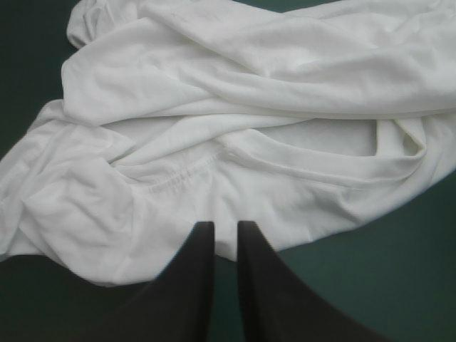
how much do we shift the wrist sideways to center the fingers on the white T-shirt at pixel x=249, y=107 2.0 cm right
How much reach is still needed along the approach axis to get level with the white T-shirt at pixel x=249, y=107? 18.2 cm
